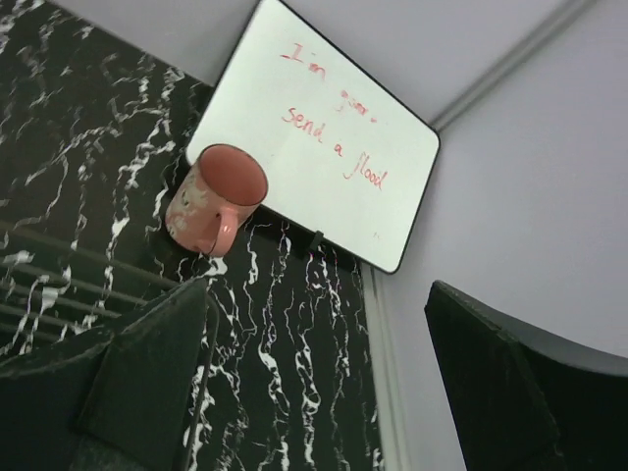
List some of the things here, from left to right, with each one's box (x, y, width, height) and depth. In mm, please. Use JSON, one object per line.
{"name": "pink mug", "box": [165, 144, 103, 113], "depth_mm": 466}
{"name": "white whiteboard", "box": [186, 0, 254, 273], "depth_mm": 635}

